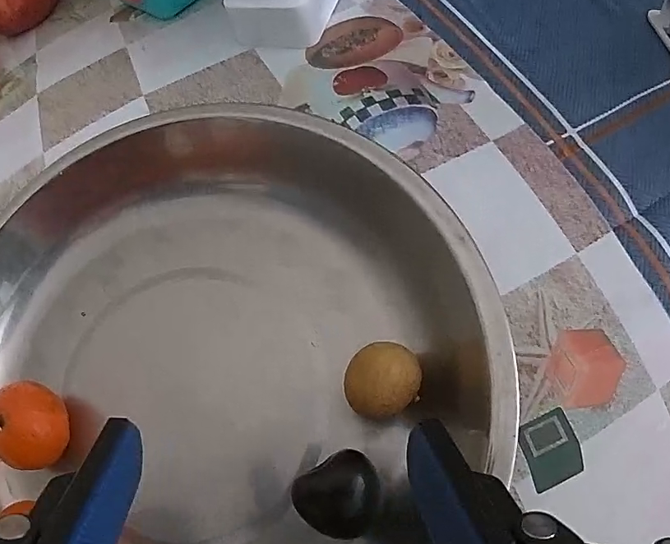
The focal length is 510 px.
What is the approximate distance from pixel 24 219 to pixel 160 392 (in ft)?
0.332

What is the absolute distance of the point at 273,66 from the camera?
0.811 feet

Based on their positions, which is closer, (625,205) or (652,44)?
(625,205)

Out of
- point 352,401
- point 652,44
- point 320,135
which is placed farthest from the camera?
point 652,44

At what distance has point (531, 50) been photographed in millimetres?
230

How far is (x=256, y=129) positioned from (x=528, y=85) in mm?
132

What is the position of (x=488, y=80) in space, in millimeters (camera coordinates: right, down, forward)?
(76, -92, 224)

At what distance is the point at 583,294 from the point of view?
0.574 feet

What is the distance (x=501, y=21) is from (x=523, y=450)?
0.704 ft

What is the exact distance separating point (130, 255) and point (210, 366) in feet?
0.216

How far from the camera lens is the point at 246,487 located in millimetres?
164

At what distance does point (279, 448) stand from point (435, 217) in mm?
95

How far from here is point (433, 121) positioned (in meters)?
0.217

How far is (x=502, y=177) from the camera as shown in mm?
200

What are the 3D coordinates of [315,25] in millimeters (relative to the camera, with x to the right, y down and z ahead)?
(-7, -130, 243)

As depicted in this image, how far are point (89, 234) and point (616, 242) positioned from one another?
228 millimetres

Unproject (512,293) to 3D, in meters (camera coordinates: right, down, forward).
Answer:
(0.066, 0.007, 0.180)

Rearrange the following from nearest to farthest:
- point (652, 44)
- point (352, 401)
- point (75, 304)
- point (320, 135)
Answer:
point (352, 401), point (320, 135), point (75, 304), point (652, 44)

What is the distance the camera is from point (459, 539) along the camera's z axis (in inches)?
3.00

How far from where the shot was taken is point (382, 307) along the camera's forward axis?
0.182m

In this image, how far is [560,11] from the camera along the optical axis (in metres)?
0.242

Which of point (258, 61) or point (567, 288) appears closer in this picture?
point (567, 288)

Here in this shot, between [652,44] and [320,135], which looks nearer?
[320,135]
